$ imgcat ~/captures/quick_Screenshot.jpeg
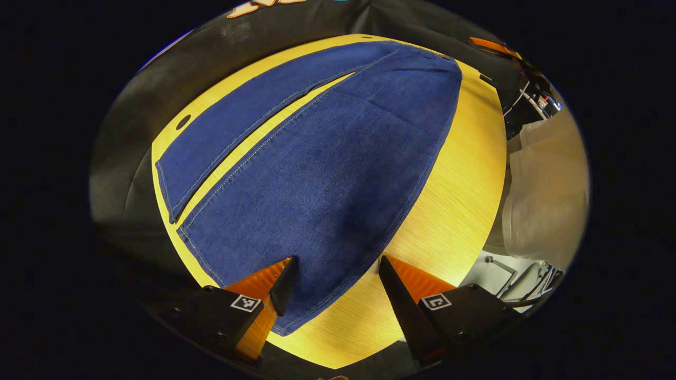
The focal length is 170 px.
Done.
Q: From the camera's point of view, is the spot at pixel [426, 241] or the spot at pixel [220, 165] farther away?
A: spot at pixel [220, 165]
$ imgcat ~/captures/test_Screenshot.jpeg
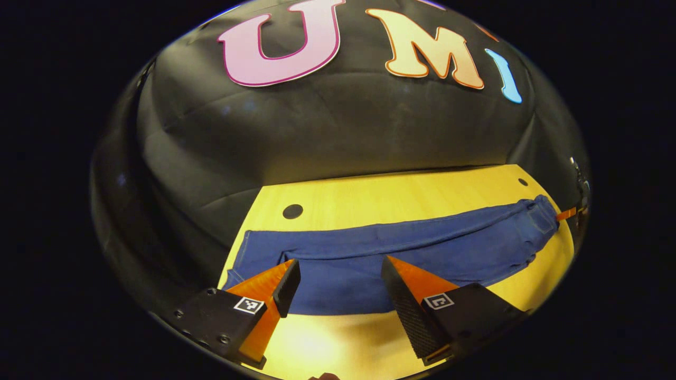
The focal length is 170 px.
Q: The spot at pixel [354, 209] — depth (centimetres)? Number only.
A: 39.4
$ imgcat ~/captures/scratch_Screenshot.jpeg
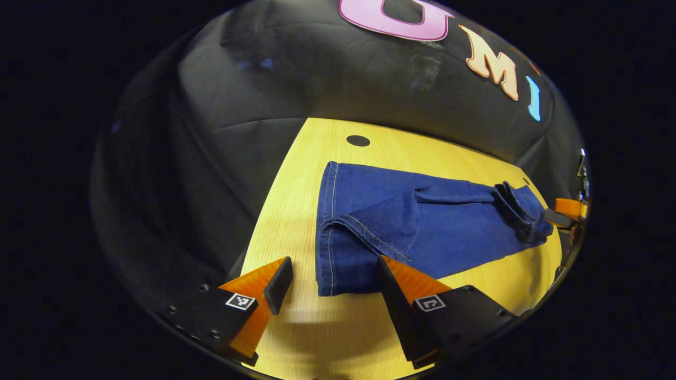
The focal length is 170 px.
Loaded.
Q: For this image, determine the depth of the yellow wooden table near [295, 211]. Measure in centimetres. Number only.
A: 20.6
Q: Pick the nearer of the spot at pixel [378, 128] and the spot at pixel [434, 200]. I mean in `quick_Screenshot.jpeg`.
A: spot at pixel [434, 200]
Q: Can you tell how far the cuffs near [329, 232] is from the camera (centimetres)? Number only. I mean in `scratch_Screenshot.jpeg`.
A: 17.7
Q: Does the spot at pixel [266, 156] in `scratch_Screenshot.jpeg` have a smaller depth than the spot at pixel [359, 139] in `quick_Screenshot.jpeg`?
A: No.
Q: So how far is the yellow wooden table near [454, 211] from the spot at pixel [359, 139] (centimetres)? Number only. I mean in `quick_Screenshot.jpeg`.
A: 13.3
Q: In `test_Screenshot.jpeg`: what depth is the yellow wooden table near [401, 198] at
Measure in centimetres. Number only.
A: 40.1
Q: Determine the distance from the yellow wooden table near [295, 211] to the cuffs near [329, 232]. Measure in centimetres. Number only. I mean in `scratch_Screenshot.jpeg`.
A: 5.6
